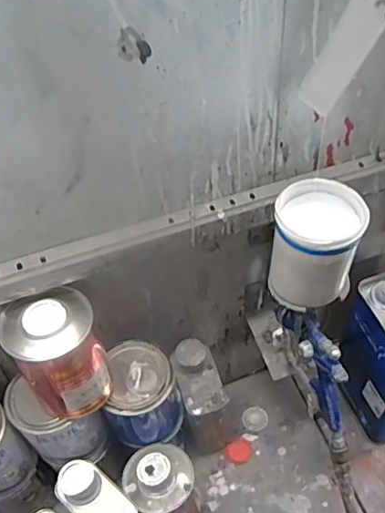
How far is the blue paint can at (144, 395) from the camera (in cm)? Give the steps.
Endpoints: (135, 340), (135, 450)
Actual span ≈ 15.6 cm
Span in pixels = 450 - 340 = 110 px
Focal length ≈ 530 px
Distance from the camera = focal length × actual span / span in pixels = 530 × 15.6 / 110 = 75.2 cm
